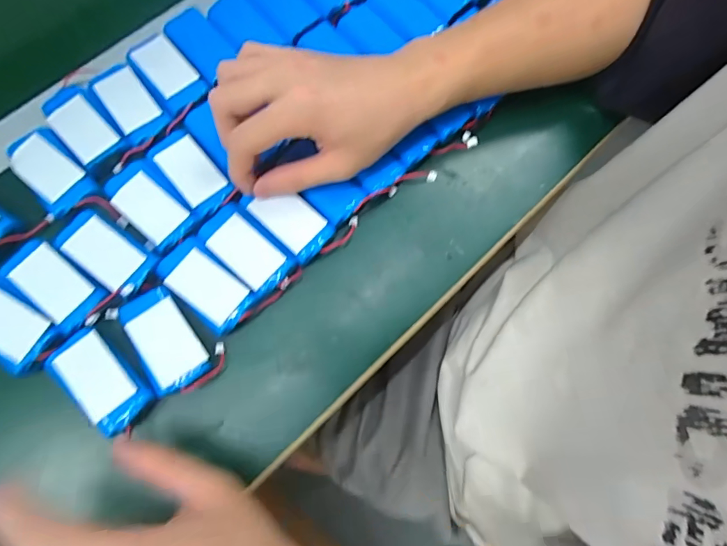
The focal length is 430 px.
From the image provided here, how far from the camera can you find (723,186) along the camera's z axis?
24.4cm

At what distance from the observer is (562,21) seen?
0.298 m

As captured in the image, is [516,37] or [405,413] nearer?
[516,37]

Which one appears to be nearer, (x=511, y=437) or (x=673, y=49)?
(x=673, y=49)

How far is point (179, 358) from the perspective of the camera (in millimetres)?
382

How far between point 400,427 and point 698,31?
16.04 inches

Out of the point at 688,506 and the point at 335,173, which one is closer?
the point at 688,506

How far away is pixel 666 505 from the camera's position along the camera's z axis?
220 mm

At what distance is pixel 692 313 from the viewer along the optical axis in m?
0.236

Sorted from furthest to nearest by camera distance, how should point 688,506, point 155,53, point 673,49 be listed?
1. point 155,53
2. point 673,49
3. point 688,506

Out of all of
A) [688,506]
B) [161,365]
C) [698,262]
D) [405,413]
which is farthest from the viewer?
[405,413]

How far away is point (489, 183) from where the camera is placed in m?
0.368

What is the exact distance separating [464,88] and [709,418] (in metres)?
0.239

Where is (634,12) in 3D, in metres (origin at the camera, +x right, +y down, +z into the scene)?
(0.191, -0.183, 0.305)

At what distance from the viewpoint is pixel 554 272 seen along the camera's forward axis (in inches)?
14.06

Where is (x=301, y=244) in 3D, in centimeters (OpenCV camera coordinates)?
(-4.4, -2.0, 30.5)

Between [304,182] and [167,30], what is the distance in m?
0.185

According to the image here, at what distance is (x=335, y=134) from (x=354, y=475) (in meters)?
0.377

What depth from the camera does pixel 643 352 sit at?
0.862ft

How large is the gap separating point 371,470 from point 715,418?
1.097 ft

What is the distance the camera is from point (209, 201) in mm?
312

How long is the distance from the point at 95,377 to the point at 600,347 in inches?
14.98

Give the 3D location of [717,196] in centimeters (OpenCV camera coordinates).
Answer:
(20.2, -4.4, 24.6)
